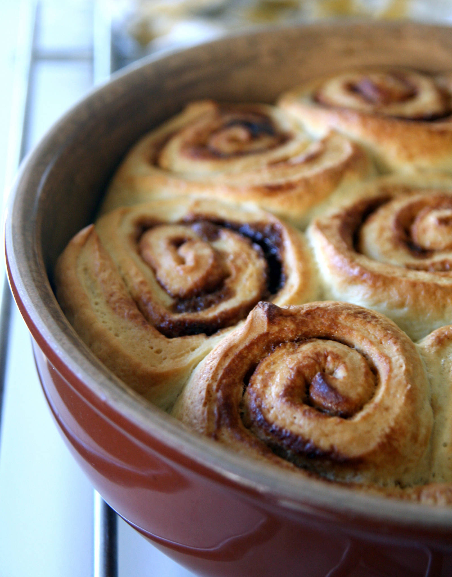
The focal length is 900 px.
- the point at 421,133/the point at 407,307 farther from lens: point at 421,133
- 3D dist the baked brioche roll seen at 237,160 to the point at 389,135 (mm): 53
- the point at 139,188 range from camera (mm): 301
- the baked brioche roll seen at 237,160 depth estimate (mm): 305
- camera depth of the point at 389,135 (mm): 306
- 3D distance between the point at 407,307 and the point at 421,133 (mm): 79
